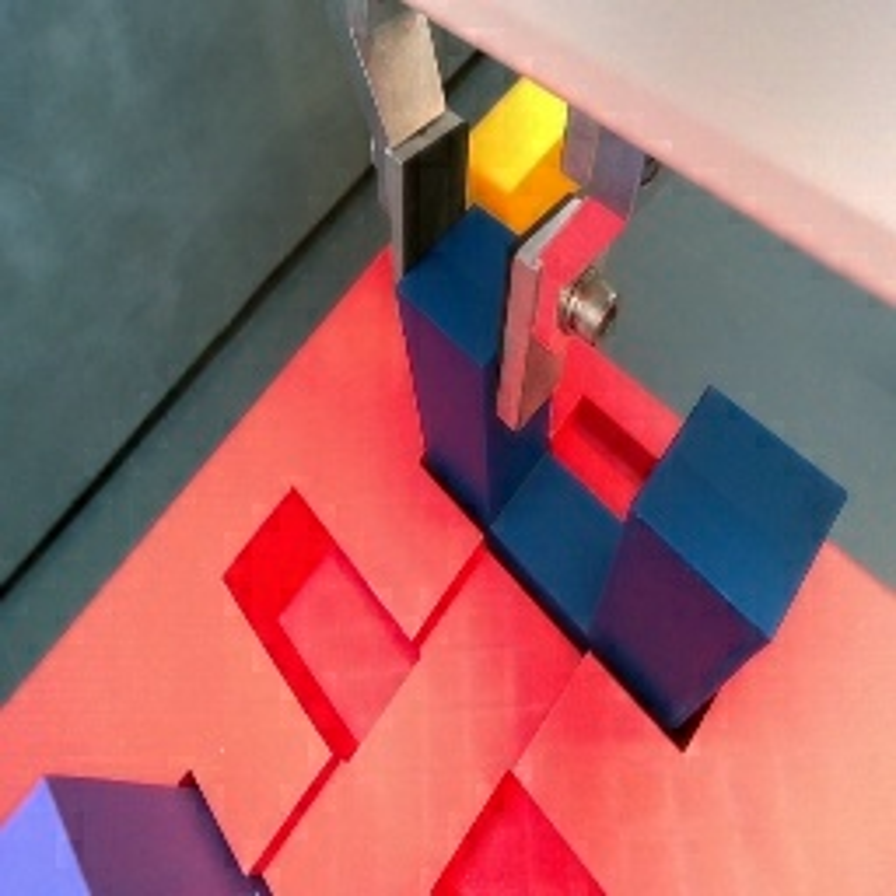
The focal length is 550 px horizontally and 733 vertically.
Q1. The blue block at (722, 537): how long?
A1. Probably 71mm.

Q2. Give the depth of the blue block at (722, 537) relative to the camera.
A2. It's 108mm away.

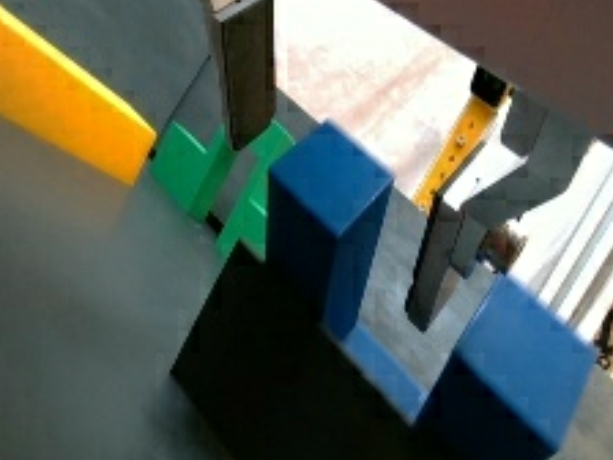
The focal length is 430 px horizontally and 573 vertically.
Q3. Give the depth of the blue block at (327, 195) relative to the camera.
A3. It's 132mm away.

